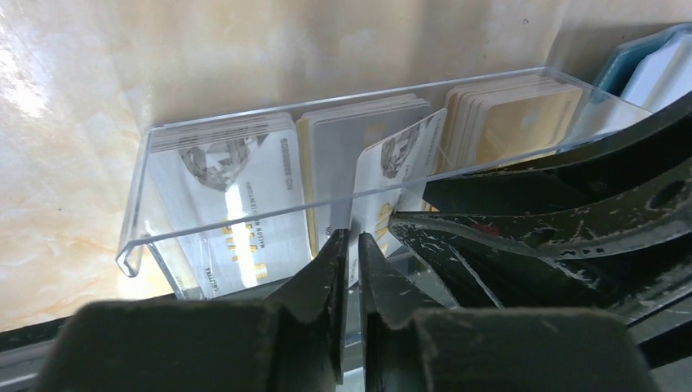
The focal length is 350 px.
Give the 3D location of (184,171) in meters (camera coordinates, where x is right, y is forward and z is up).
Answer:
(-0.060, 0.127, 0.009)

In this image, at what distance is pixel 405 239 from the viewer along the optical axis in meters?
0.163

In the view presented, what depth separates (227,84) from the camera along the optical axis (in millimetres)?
131

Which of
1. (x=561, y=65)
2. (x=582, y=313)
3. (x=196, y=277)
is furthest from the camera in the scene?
(x=561, y=65)

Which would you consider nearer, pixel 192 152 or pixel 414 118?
pixel 192 152

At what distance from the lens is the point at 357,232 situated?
152mm

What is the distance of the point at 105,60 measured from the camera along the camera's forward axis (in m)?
0.113

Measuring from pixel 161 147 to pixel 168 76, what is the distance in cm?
2.5

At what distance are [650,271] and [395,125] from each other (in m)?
0.098

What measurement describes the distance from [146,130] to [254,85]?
1.71 inches

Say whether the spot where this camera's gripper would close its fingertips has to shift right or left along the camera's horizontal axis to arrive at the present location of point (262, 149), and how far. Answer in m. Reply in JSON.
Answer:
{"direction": "left", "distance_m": 0.034}

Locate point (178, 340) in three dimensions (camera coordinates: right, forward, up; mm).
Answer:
(-15, 31, -13)

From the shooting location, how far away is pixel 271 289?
7.29 inches

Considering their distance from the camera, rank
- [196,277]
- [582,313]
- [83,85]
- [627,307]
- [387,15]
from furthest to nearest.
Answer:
[196,277], [387,15], [83,85], [627,307], [582,313]

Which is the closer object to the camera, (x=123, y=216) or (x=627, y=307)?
(x=627, y=307)

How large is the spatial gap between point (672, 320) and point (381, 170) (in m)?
0.089

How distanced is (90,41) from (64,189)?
6.0 cm

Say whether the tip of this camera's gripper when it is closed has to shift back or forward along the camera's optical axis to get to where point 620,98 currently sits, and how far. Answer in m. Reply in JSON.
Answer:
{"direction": "forward", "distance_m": 0.021}

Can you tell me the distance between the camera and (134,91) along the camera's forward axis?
4.78 inches

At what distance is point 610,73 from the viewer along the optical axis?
6.37 inches

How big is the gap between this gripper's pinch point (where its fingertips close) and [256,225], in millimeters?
43

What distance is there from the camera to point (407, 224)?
0.506ft

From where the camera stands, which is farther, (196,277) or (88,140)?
(196,277)

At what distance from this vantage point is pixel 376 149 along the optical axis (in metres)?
0.122

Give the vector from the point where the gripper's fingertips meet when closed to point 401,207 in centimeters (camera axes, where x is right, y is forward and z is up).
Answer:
(2.2, 0.8, 1.4)

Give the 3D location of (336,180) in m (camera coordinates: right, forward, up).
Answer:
(-0.007, 0.153, 0.007)

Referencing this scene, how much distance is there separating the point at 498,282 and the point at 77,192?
164mm
